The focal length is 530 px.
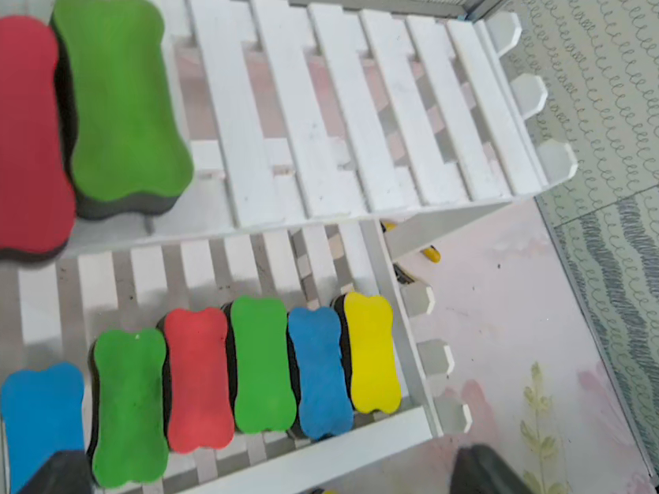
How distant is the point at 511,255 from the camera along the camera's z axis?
69.8 cm

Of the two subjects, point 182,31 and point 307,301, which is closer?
point 182,31

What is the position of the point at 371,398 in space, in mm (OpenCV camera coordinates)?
(23, 86, 352)

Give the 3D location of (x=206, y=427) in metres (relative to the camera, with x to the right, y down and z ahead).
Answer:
(-0.068, 0.088, 0.291)

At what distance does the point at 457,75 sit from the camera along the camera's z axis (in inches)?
11.82

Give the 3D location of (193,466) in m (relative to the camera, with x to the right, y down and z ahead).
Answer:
(-0.077, 0.111, 0.301)

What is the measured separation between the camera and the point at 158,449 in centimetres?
27.5

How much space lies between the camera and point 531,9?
792mm

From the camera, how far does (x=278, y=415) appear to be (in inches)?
12.40

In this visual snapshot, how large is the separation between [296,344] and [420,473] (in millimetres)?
268

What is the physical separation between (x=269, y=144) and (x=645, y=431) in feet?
2.504

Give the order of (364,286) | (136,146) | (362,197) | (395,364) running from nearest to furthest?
(136,146)
(362,197)
(395,364)
(364,286)

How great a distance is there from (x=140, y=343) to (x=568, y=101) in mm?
702

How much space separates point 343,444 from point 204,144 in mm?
217

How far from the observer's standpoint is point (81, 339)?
0.288 m

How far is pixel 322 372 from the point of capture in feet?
1.108

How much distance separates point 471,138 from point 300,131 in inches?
3.91

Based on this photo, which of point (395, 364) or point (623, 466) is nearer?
point (395, 364)

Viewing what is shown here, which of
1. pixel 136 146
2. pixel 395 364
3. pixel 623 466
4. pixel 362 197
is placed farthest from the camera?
pixel 623 466

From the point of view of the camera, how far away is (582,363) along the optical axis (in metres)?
0.704

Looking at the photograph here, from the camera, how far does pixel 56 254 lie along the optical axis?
14.1 cm

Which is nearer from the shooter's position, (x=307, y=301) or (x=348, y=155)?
(x=348, y=155)

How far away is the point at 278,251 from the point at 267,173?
0.553ft
